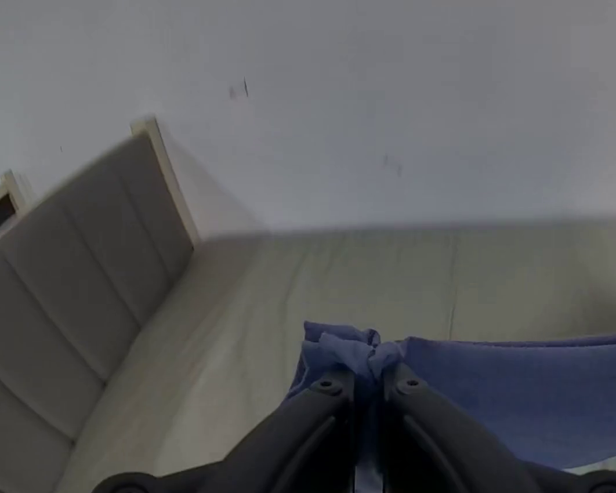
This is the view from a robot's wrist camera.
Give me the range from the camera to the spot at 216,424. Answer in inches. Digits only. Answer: 18.3
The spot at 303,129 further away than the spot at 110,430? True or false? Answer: True
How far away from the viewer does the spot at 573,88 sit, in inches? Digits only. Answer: 19.4
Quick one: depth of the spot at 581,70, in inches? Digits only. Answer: 18.3
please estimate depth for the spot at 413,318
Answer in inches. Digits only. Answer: 21.5
